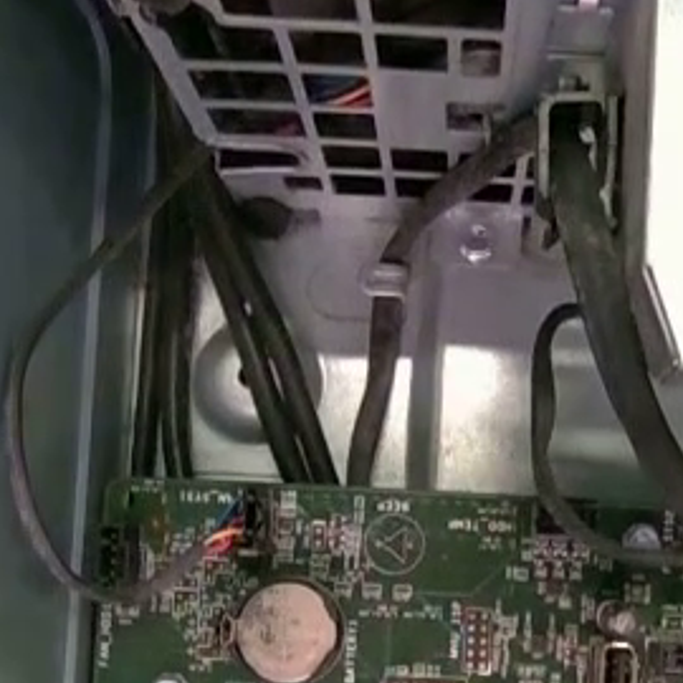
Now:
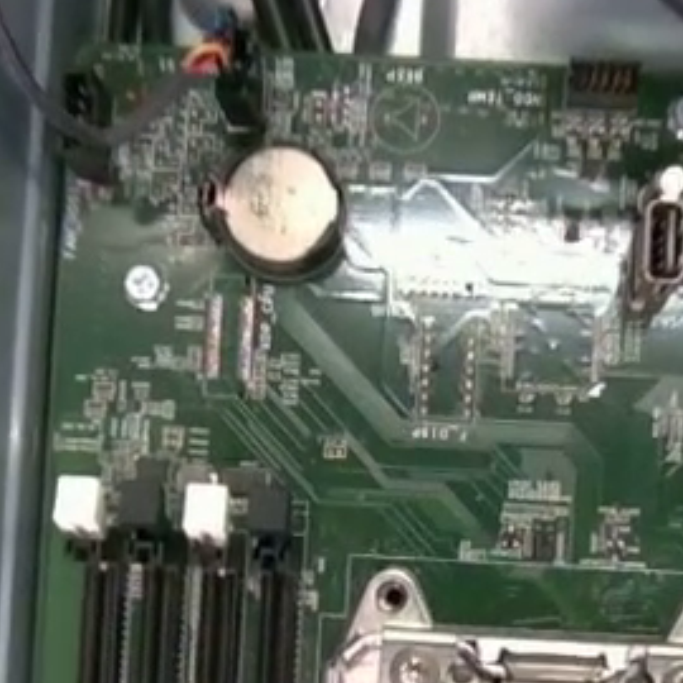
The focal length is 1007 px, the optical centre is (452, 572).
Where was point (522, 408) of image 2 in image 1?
out of view
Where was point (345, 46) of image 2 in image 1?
[341, 451]
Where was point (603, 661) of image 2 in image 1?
out of view
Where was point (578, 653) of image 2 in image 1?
out of view
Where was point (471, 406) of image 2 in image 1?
out of view
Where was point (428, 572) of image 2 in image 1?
out of view
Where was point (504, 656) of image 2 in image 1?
out of view
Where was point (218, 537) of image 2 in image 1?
out of view
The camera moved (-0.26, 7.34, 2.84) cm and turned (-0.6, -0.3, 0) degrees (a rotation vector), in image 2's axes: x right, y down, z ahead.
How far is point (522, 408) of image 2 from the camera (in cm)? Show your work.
Same point in image 1: out of view, so can't triangulate
Depth ≈ 17.8 cm
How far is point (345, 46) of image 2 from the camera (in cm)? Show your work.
Same point in image 1: (341, 451)
Lens distortion: small
Corrected for the turn = (341, 451) rotated by (0.6, 0.3, 0) degrees = (346, 440)
Shift in y = 440 - 46 = 394 px
Pixels from centre = 440 - 572 = -132 px
Depth = (focal length * move down - pixels from centre * move ahead) / shift = (1007 * 7.34 - (-132) * 2.84) / 394 = (7391.38 - (-374.88)) / 394 = 7766.26 / 394 = 19.7 cm
